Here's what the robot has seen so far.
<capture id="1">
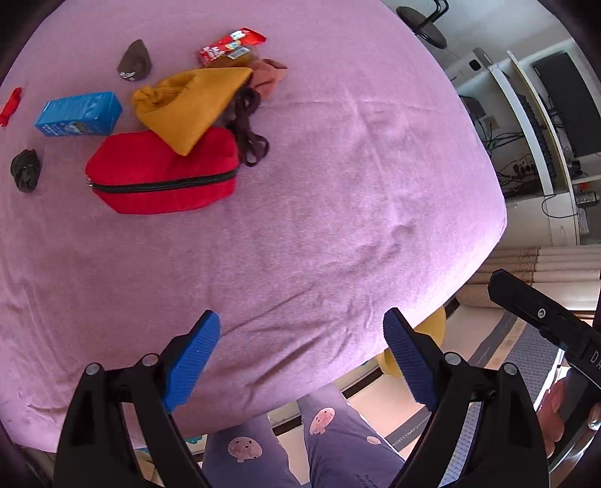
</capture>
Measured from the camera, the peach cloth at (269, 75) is 0.215 m away.
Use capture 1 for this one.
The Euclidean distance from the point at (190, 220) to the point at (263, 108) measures 0.170 m.
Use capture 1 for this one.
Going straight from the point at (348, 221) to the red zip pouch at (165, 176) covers 0.216 m.
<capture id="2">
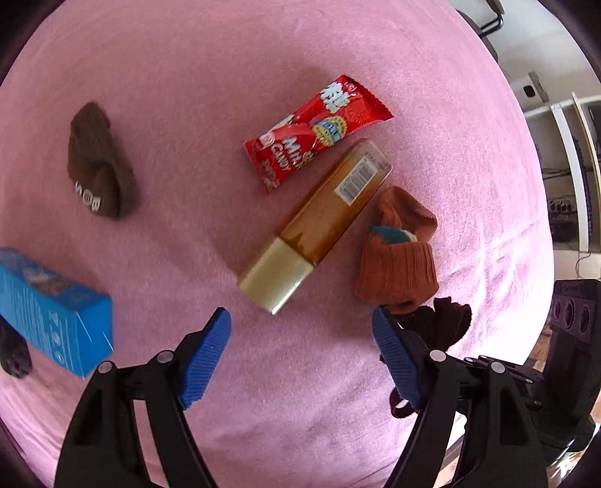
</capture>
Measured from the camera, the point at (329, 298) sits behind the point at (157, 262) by 0.027 m.
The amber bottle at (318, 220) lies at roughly 0.122 m from the camera.
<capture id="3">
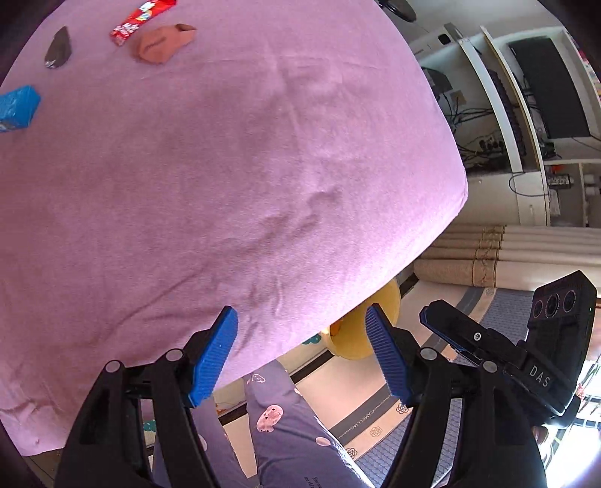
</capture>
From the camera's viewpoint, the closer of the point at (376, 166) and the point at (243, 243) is the point at (243, 243).
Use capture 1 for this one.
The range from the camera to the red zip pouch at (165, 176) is 0.196 m.
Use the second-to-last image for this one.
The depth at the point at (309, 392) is 0.154 m.
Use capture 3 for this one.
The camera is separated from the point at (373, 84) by 0.293 m.
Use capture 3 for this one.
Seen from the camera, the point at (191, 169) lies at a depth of 0.202 m.
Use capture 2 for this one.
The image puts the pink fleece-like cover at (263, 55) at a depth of 0.129 m.
